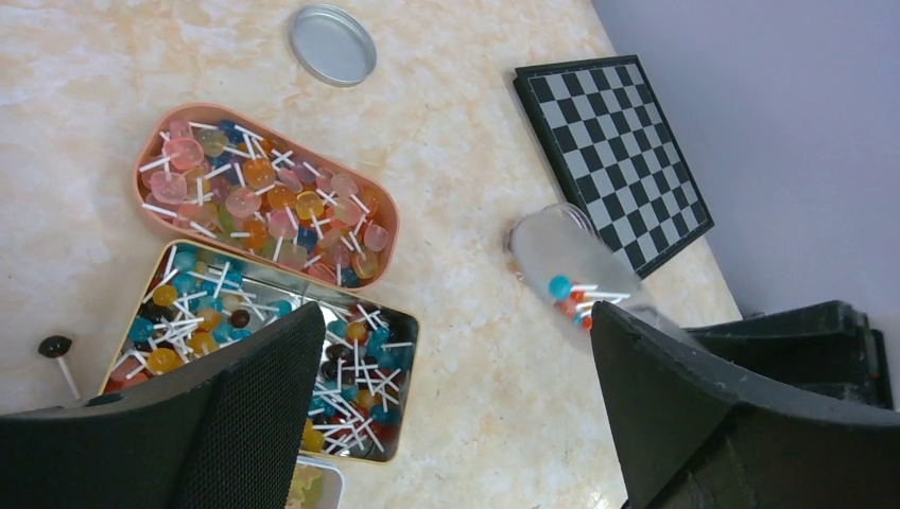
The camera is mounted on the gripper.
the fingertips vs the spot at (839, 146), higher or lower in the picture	lower
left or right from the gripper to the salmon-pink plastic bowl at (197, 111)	left
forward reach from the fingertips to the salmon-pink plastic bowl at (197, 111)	20.8 centimeters
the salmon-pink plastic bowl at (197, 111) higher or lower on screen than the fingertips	higher
